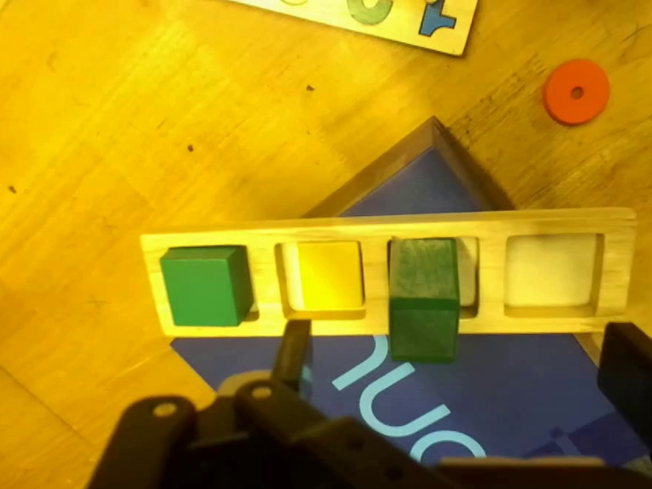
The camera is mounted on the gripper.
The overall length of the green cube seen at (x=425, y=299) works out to 5 cm.
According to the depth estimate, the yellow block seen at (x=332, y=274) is 23 cm from the camera.
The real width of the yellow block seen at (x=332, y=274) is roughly 3 cm.
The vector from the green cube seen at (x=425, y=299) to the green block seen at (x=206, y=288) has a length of 9 cm.
